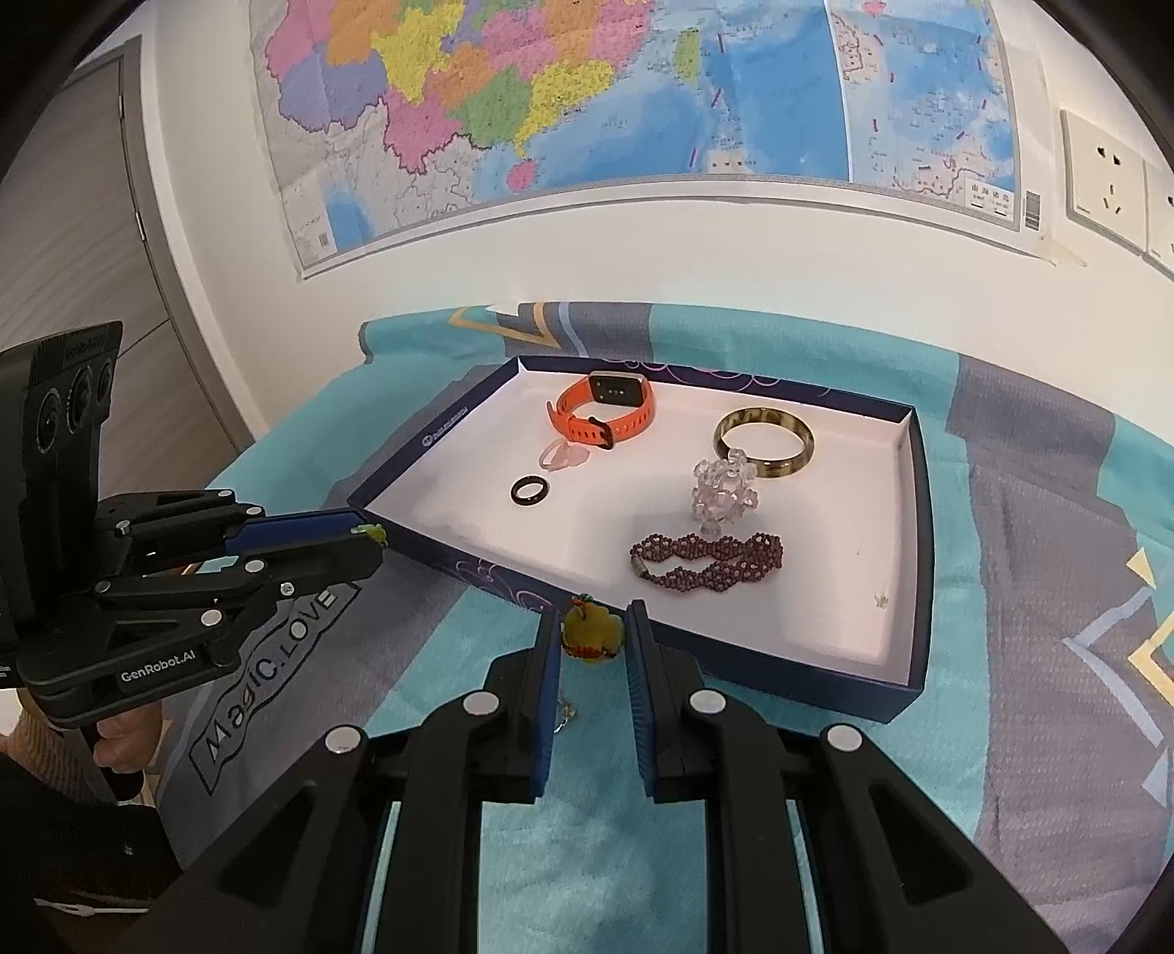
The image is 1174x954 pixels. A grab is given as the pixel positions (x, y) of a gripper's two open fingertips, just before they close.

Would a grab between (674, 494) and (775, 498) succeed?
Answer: Yes

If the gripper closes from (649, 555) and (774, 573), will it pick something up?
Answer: No

